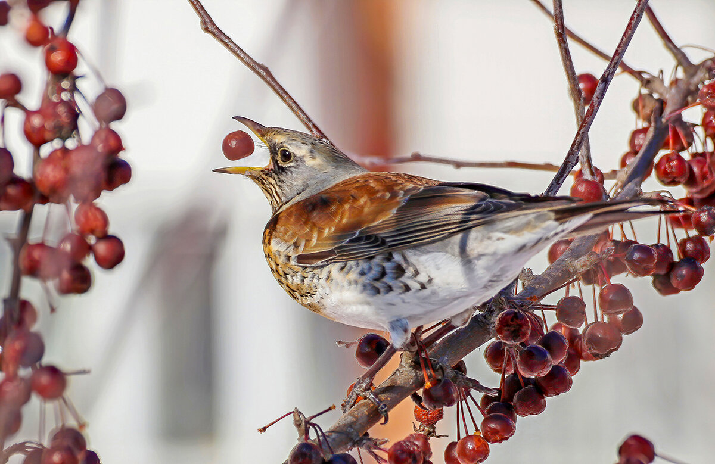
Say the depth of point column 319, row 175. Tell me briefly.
Its depth is about 65.0 cm.
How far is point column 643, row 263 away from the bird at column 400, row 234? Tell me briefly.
Just about 12.8 cm.
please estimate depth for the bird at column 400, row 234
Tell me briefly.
Estimated at 55.1 cm.
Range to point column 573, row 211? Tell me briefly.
Close to 46.8 cm.
